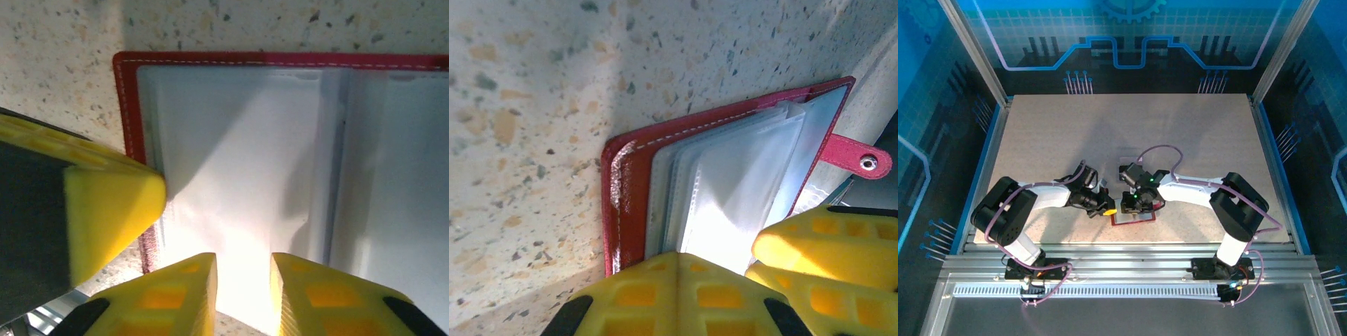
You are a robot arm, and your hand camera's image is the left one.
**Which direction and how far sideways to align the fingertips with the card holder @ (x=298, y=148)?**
Right by 0.7 inches.

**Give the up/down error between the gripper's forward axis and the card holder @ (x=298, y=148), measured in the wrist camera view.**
Up by 1.4 inches.

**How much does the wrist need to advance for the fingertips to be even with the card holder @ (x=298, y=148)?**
0.6 inches.

